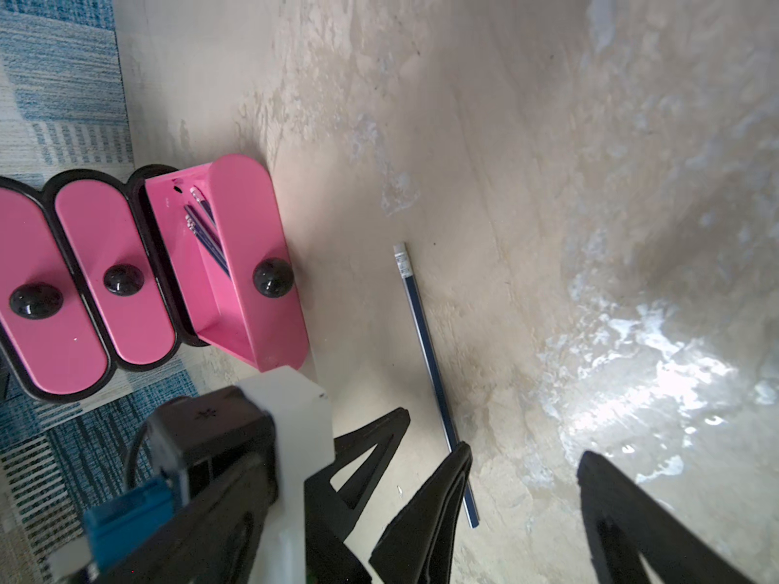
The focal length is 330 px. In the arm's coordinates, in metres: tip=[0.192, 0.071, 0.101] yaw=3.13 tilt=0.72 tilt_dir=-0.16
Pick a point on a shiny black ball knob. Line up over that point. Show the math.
Shiny black ball knob: pixel (35, 301)
Going straight down, the gripper lands at: (545, 348)
Offset right in the image ≈ -0.368 m
Offset up in the image ≈ -0.029 m, after correcting for the viewing angle (in raw pixels, the point is above the landing spot)
Image right, in the arm's axes = (cos(yaw), sin(yaw)) = (cos(3.13), sin(3.13)) = (-1.000, 0.012)
Image up, in the arm's axes = (-sin(yaw), cos(yaw)) = (-0.012, -1.000)
Move = offset right * image right + offset up * image up = -0.368 * (-1.000, 0.012) + (-0.029) * (-0.012, -1.000) = (0.368, 0.025) m
Goal = tip + move = (0.192, 0.071) + (0.368, 0.025) = (0.560, 0.096) m
Length of the move = sqrt(0.368^2 + 0.025^2) = 0.369 m
Lined up before the move (within 0.02 m)? 0.369 >= 0.02, so no
